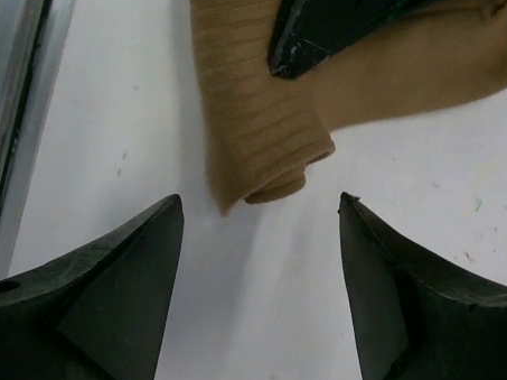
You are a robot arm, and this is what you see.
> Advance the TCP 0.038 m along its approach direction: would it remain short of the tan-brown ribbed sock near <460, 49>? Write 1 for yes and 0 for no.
1
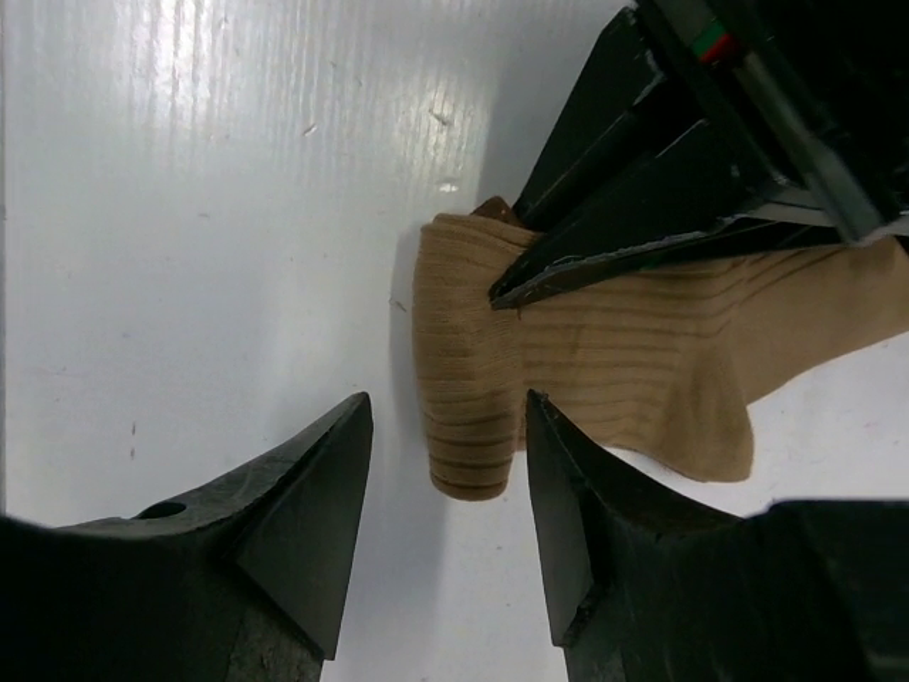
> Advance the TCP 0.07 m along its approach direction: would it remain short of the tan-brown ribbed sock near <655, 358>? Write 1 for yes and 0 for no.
0
